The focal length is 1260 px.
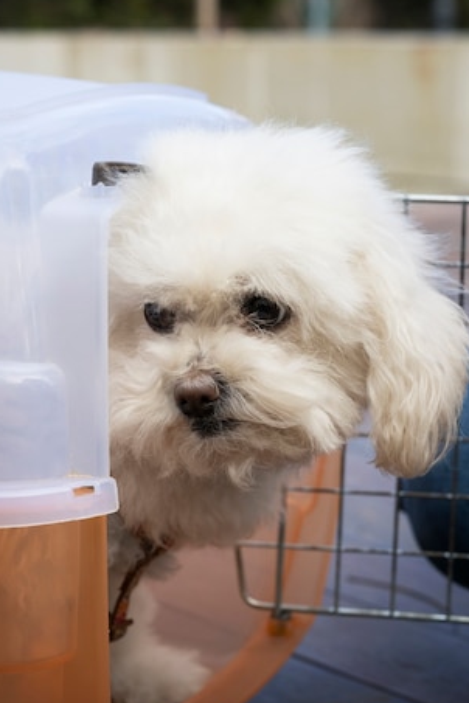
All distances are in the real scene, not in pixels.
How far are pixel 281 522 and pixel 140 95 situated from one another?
522mm

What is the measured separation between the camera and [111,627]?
1.19m

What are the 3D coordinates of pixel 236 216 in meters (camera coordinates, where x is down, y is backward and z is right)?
(-0.12, -1.08, 0.00)

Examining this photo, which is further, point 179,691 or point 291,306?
point 179,691

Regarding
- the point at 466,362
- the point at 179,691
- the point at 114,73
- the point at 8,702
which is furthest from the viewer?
the point at 114,73

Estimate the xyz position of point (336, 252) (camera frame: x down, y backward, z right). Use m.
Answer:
(-0.09, -1.10, 0.09)

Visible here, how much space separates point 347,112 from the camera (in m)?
6.42

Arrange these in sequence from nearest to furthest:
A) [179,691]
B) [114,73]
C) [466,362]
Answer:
[466,362], [179,691], [114,73]

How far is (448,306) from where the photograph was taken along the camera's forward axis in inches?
46.5

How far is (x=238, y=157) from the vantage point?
1.13 meters

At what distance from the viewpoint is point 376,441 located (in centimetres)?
114

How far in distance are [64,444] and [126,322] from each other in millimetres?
241

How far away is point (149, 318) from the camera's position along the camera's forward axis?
1.12 meters

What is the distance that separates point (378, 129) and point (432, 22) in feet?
17.6

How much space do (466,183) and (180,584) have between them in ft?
15.0

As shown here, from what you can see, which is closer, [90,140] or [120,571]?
[90,140]

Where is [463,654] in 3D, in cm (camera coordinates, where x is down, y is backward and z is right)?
(37, -155, 28)

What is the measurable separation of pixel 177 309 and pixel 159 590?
2.01 ft

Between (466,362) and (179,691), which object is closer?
(466,362)

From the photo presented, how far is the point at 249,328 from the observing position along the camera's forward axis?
3.63 ft

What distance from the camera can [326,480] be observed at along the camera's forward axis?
1465 millimetres

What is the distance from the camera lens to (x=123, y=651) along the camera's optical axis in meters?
1.40

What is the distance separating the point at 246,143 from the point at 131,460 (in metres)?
0.31
